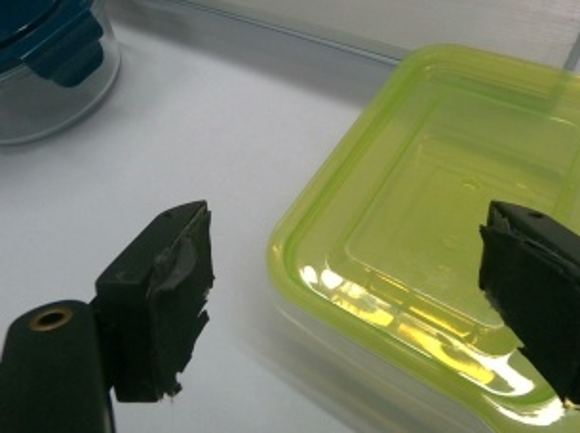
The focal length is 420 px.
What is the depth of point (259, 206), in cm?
22.8
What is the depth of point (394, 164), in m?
0.229
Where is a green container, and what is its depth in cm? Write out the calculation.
Location: (468, 226)
Edges: (417, 390), (499, 56)
Span in the image = sqrt((499 - 417)^2 + (390 - 56)^2) = 344 px
Actual span ≈ 15.3 cm
Distance from the camera = focal length * actual span / span in the image = 420 * 15.3 / 344 = 18.7 cm
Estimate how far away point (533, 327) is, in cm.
8.2
